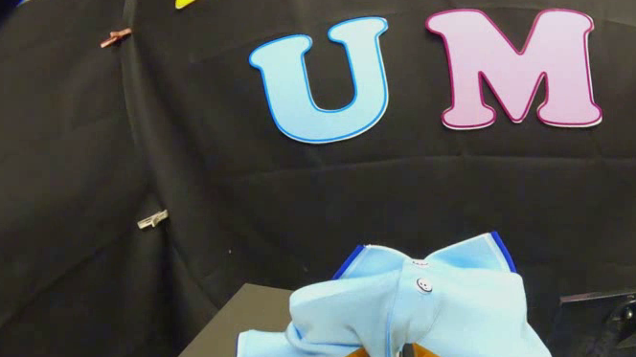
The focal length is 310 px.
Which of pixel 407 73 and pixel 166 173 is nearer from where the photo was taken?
pixel 407 73

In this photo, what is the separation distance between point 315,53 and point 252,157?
362 mm

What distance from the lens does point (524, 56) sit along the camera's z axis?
1.630 feet

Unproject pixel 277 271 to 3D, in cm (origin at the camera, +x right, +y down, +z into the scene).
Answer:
(-15.0, 35.1, 99.9)

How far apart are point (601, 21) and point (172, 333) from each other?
5.569ft

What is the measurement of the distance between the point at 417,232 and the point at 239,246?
604 mm

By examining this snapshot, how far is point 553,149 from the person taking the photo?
0.537 m

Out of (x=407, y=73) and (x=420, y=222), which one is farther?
(x=420, y=222)

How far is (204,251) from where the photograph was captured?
1.046 m

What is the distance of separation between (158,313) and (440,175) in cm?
107.7

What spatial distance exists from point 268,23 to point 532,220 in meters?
0.877

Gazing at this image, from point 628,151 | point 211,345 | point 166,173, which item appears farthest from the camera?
point 166,173

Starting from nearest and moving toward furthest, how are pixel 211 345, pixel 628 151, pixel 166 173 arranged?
pixel 211 345 < pixel 628 151 < pixel 166 173

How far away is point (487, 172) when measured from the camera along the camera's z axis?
62.6cm

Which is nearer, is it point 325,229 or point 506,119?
point 506,119

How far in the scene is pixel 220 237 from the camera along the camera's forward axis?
103.7 cm

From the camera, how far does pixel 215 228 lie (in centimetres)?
102.5

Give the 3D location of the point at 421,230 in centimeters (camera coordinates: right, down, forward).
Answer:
(26.2, 15.0, 74.3)

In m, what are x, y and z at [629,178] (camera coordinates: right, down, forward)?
(0.734, -0.033, 0.456)

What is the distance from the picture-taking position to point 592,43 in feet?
1.325

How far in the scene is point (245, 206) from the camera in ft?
3.062

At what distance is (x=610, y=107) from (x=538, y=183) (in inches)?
11.33

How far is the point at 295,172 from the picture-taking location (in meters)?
0.818
